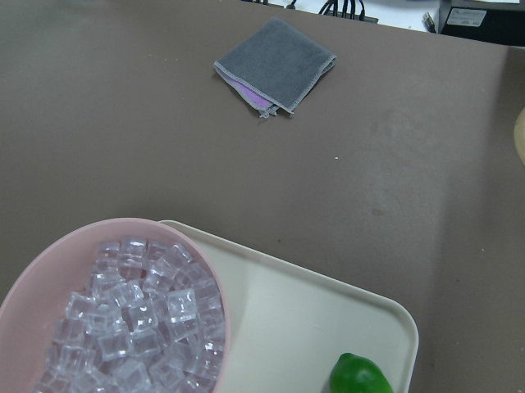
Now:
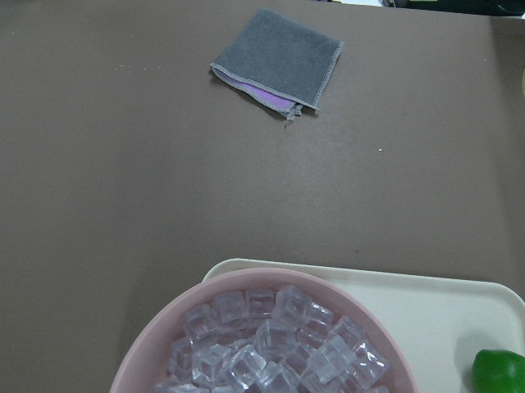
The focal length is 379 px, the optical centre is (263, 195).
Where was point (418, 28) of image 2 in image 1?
[422, 50]
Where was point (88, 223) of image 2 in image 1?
[84, 170]
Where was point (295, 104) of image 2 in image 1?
[272, 105]
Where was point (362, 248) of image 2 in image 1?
[286, 240]
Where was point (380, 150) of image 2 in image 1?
[336, 159]
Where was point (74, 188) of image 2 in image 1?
[84, 143]
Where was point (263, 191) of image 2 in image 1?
[220, 174]
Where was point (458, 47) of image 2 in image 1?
[458, 73]
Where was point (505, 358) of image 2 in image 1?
[361, 364]
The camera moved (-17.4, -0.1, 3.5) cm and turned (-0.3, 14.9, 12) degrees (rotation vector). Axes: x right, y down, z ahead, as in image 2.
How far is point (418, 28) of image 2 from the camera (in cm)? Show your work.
Same point in image 1: (422, 50)
Lens distortion: small
Without the rotation = (422, 50) rotated by (0.3, -14.9, -12) degrees = (285, 38)
Shift in x = 285 - 418 = -133 px
Pixels from centre = 285 - 263 = 22 px
Depth = (focal length * move right - pixels from centre * move ahead) / shift = (379 * (-17.4) - 22 * 3.5) / (-133) = (-6594.6 - 77) / (-133) = -6671.6 / (-133) = 50.2 cm
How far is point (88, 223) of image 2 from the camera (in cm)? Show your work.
Same point in image 1: (84, 170)
Lens distortion: small
Without the rotation = (84, 170) rotated by (0.3, -14.9, -12) degrees = (-58, 220)
Shift in x = -58 - 88 = -146 px
Pixels from centre = -58 - 263 = -321 px
Depth = (focal length * move right - pixels from centre * move ahead) / shift = (379 * (-17.4) - (-321) * 3.5) / (-146) = (-6594.6 - (-1123.5)) / (-146) = -5471.1 / (-146) = 37.5 cm
